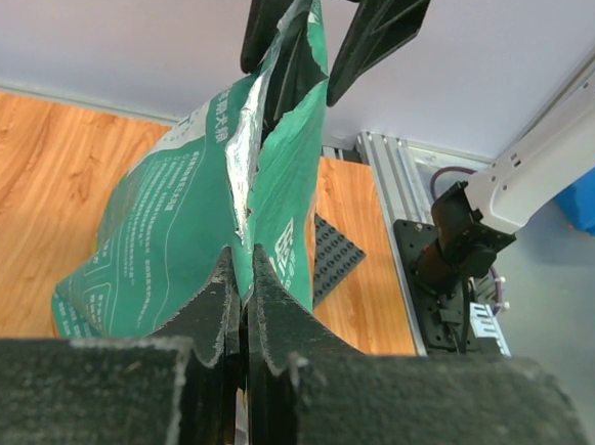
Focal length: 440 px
how far forward must the claw go to be level with the teal-green bag at pixel x=214, y=193
(A) 2.1cm
(B) 3.3cm
(C) 5.1cm
(D) 8.0cm
B
How far left or right of the fingertips is the teal-green bag at pixel x=214, y=193, in cm?
Left: 1.2cm.
